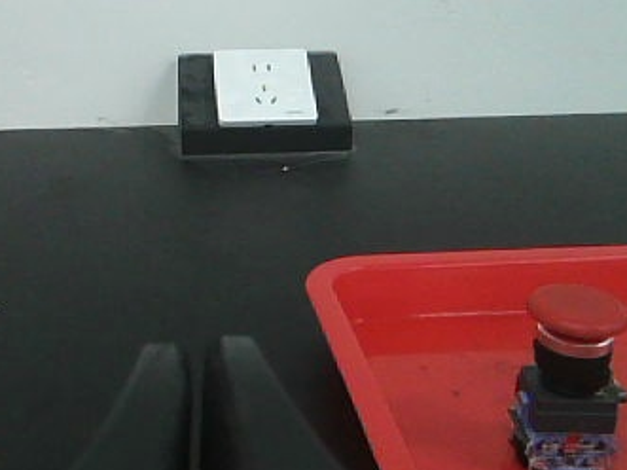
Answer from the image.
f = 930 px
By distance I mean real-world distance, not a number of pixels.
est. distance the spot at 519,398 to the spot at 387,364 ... 0.093 m.
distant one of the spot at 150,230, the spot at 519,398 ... The spot at 150,230.
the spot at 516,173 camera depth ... 0.771 m.
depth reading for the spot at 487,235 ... 0.656 m.
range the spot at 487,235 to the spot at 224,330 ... 0.221 m.
